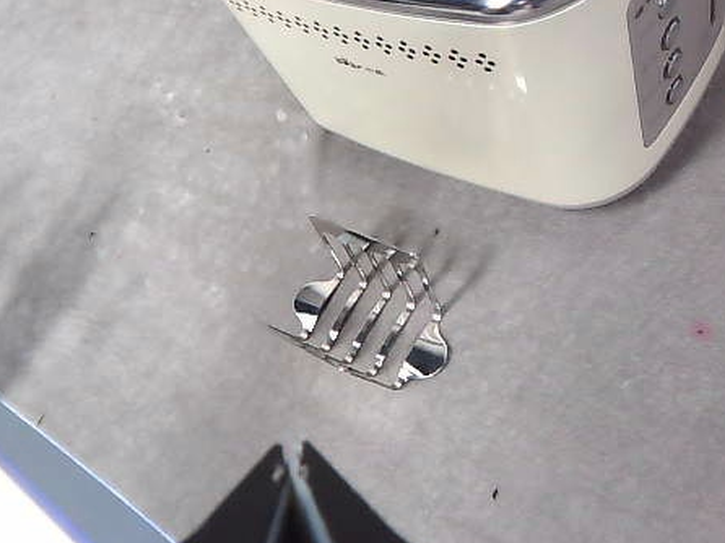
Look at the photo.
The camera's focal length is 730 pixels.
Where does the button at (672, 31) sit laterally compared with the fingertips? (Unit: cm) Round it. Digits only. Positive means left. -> -17
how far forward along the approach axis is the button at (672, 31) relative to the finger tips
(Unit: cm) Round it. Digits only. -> 24
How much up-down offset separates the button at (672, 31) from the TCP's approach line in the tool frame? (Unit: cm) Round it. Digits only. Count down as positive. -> -7
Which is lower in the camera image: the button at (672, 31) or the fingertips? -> the fingertips
